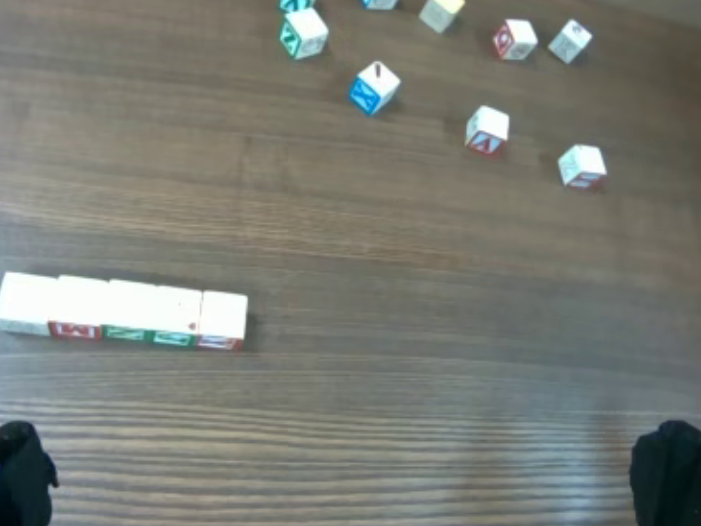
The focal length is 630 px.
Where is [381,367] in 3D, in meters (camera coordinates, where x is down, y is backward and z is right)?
(0.078, -0.470, 0.023)

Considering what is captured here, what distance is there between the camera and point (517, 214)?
22.59 inches

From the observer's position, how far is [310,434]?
0.433 metres

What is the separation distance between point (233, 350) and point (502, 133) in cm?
31.3

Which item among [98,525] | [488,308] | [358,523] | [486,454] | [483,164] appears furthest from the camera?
[483,164]

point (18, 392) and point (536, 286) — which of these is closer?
point (18, 392)

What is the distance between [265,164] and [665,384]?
39.7cm

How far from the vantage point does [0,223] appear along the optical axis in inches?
16.53

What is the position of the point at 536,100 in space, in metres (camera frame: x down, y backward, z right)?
(-0.170, -0.643, 0.195)

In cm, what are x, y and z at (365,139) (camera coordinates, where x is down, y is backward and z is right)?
(-11.0, -54.9, 1.4)

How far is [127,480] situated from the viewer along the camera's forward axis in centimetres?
38.7

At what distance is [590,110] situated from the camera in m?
0.665

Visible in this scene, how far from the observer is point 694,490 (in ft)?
0.283

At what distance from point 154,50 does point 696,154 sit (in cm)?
58.8

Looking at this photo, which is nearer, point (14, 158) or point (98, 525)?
point (98, 525)

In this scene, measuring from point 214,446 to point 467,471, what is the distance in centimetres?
18.4

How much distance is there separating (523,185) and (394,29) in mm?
202

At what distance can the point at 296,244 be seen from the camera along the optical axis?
487 millimetres

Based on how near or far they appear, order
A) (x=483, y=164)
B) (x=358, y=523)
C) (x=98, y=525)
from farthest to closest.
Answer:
(x=483, y=164) > (x=358, y=523) > (x=98, y=525)

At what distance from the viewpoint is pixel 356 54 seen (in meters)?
0.586

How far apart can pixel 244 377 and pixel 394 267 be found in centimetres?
15.1

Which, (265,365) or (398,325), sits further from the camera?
(398,325)

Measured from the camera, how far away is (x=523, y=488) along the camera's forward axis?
470 millimetres
